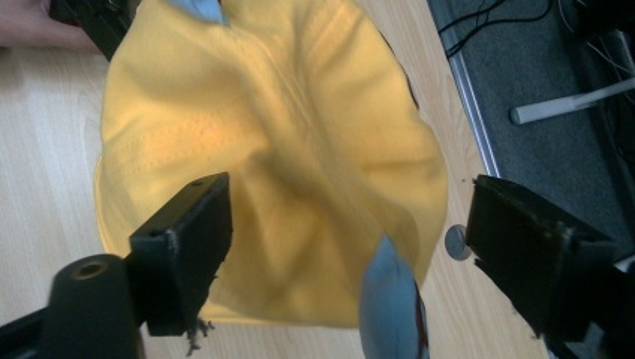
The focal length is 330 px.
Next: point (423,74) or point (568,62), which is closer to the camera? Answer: point (423,74)
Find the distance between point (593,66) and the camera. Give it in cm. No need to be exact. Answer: ~153cm
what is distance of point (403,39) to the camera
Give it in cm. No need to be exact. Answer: ~47cm
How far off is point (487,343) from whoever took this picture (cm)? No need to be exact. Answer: ~44cm
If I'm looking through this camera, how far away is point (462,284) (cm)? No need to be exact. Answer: ~44cm
